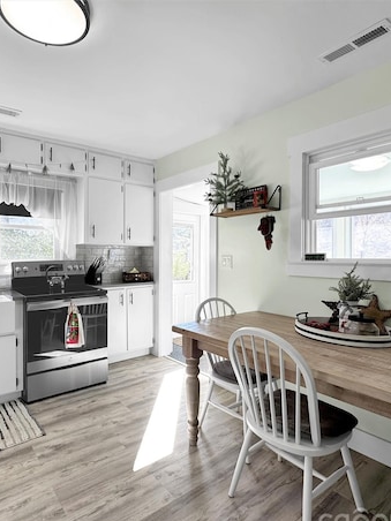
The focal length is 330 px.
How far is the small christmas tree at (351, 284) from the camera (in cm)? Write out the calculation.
Edge pixels: (329, 290), (358, 262)
Physical size ~ 24.6 cm
Apparent size = sqrt((358 - 329)**2 + (290 - 262)**2) = 40 px
Distance = focal length * physical size / apparent size = 330 * 24.6 / 40 = 203.0 cm
